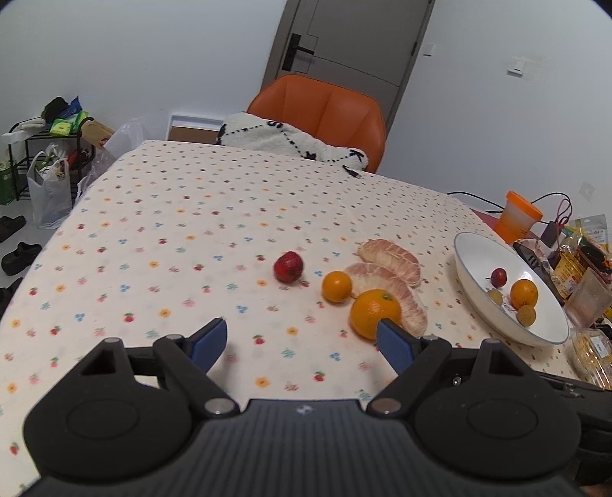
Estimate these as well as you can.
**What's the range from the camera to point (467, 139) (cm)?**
About 112.1cm from the camera.

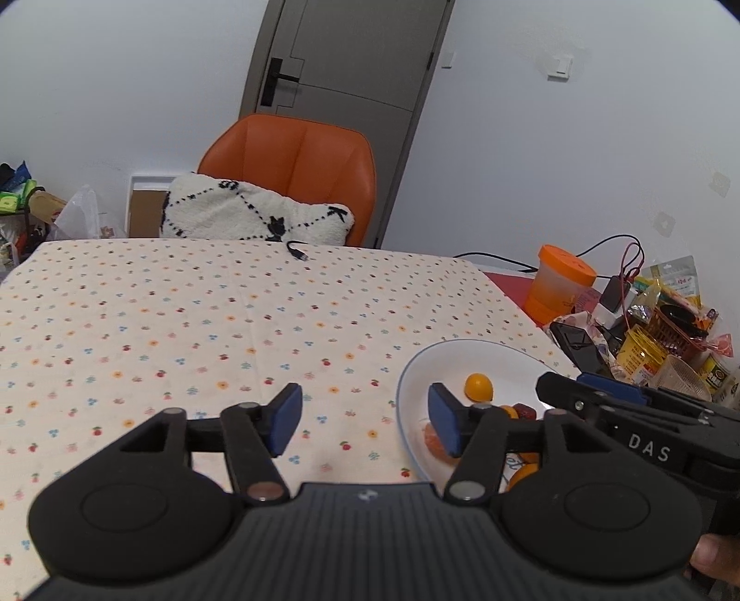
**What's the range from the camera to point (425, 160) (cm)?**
About 157.1cm from the camera.

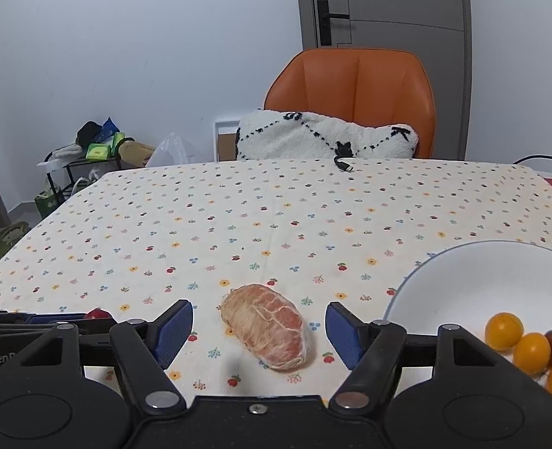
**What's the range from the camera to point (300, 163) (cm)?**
About 45.1cm from the camera.

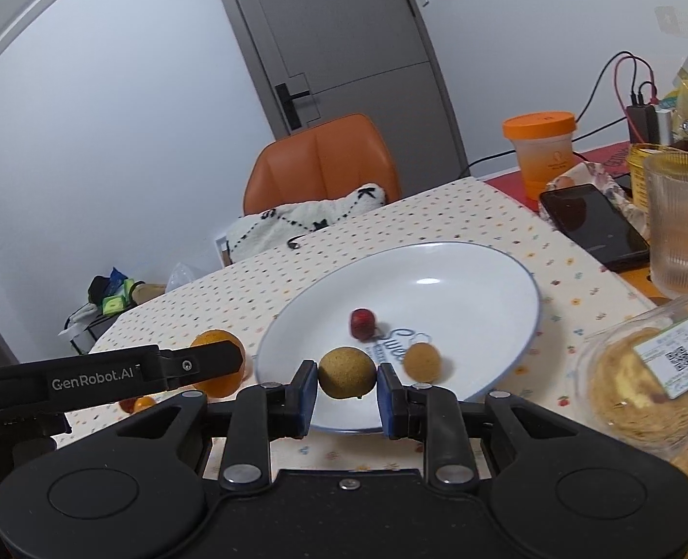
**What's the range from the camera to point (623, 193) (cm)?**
About 30.2cm from the camera.

